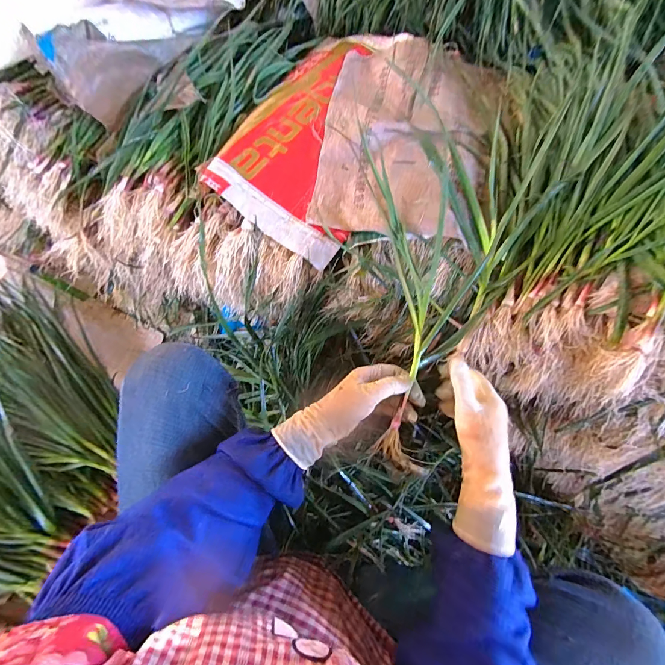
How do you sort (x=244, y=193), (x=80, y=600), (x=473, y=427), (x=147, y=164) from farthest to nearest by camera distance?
(x=147, y=164)
(x=244, y=193)
(x=473, y=427)
(x=80, y=600)

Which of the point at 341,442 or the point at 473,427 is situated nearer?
the point at 473,427

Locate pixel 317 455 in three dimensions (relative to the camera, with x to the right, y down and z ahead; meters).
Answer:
(-0.018, 0.143, 0.405)

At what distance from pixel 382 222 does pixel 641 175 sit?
0.349 m

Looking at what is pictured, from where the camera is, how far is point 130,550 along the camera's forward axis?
0.293m

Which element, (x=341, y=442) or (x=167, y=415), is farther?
(x=341, y=442)

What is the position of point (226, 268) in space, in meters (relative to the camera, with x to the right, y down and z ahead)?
(-0.184, -0.110, 0.603)

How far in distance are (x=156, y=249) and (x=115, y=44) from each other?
16.21 inches

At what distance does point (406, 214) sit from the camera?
1.779 feet

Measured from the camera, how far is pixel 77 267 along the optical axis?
0.701 m

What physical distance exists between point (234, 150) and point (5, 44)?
0.450 metres

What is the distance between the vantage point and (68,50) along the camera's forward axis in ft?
2.050

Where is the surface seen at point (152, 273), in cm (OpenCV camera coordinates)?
(-36.5, -11.9, 70.4)

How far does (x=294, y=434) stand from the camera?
38.7 cm

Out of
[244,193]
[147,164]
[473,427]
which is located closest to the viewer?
[473,427]

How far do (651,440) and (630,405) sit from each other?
2.60 inches

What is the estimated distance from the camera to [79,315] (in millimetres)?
829

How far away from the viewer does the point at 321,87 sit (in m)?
0.668

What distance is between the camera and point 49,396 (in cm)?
74.3

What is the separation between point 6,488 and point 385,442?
0.751 metres

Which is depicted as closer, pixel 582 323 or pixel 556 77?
pixel 582 323

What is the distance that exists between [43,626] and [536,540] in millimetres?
745

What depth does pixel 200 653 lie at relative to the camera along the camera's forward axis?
0.233 meters
